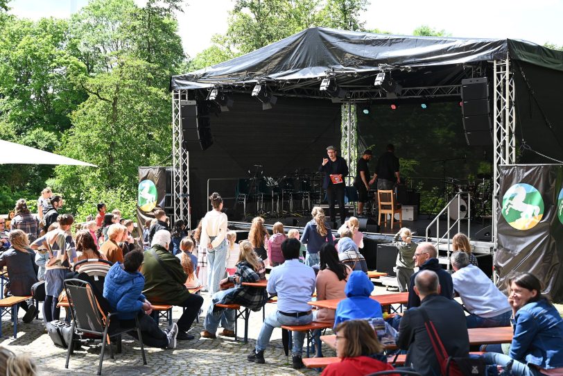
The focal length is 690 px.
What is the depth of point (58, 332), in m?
6.676
